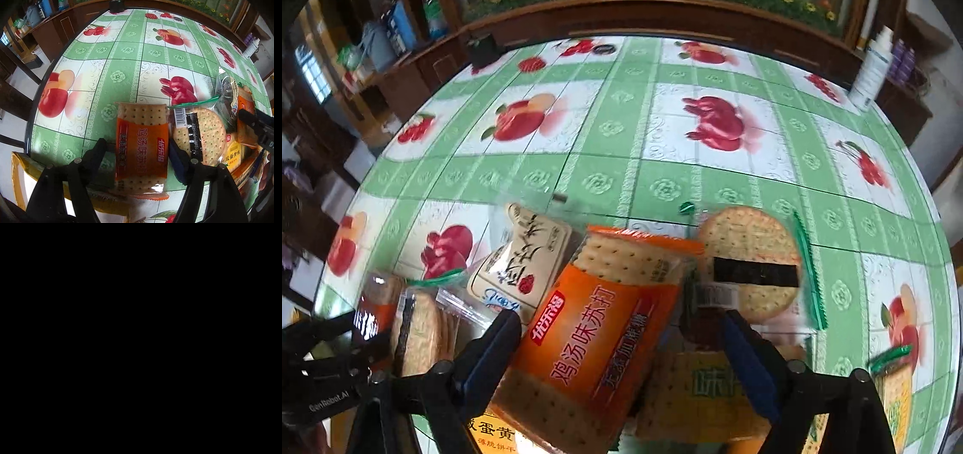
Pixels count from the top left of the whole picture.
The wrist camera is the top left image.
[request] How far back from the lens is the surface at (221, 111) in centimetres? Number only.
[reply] 11.9
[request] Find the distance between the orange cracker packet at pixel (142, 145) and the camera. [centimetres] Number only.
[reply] 10.1
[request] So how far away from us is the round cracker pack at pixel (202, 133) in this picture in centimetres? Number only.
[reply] 10.4
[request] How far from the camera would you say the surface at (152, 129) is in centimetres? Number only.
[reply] 10.7
